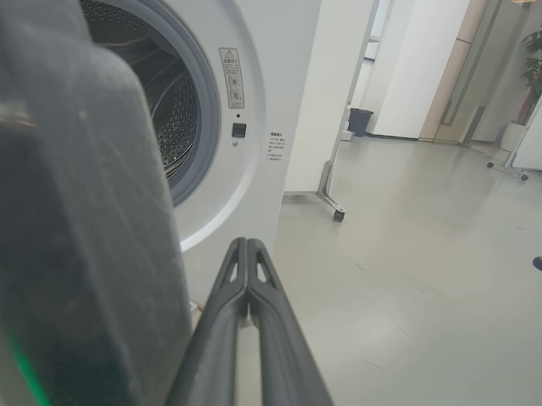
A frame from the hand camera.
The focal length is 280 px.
The distance from the camera to the surface at column 457, row 63 comes out to 10 feet.
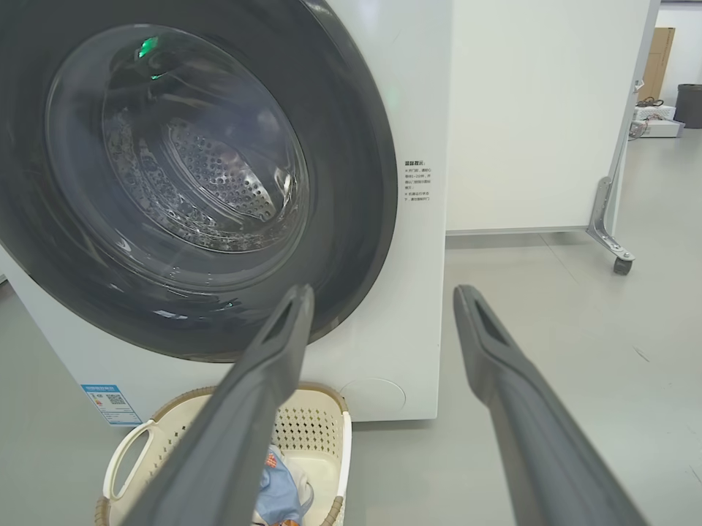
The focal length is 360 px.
The distance from the camera to the surface at column 610, row 218 comes out to 3 feet.
